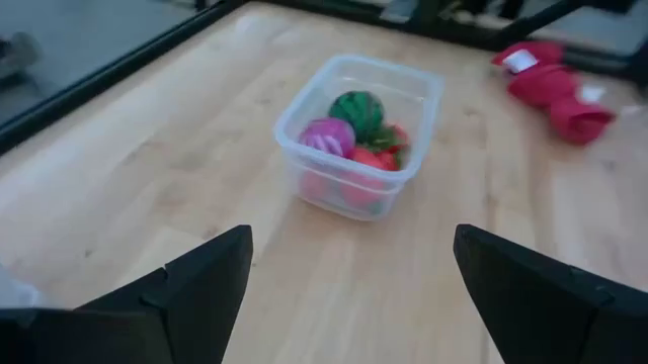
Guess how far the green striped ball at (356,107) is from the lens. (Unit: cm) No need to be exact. I'd estimate 34 cm.
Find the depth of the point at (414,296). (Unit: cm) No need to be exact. I'd say 27 cm.
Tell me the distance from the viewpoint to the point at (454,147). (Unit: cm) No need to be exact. 40 cm.
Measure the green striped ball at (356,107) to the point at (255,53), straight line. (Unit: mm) Around 265 mm, point to point.
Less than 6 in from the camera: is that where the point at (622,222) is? no
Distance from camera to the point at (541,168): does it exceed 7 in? yes
